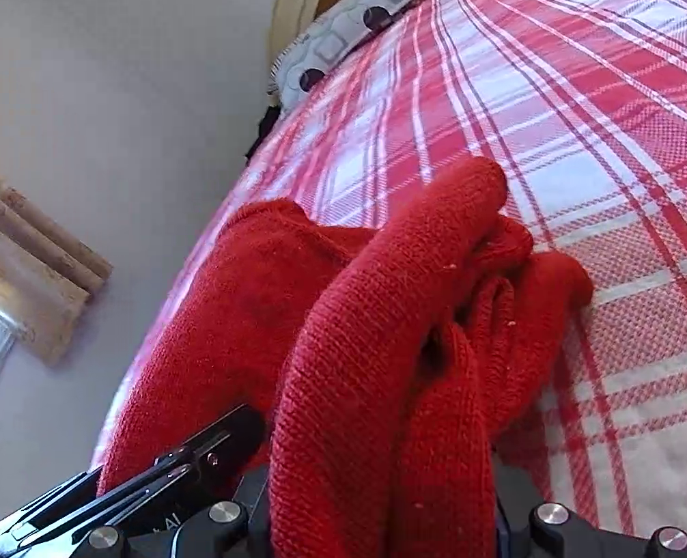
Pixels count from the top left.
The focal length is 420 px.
Q1. What distance separates the point at 209,91 from the camera in centimetres? No need to be exact.
A1. 173

Q2. How far apart, point to point, are the point at 33,339 and the point at 341,430 in centimetres? No need to be exact.
A2. 148

Q3. Is the point at 465,515 farther from the camera than the point at 33,339? Return a boolean.
A3. False

Q4. The point at 82,91 is it farther from camera than the point at 614,179? Return a boolean.
A4. True

Q5. Please tell me the depth of the point at 341,430 as seen from the camera. I need it in centimetres. No need to be exact.
A5. 8

Q6. How far apart are the point at 82,91 and the point at 465,515 in real space, point to point in centimetres? No need to be exact.
A6. 211

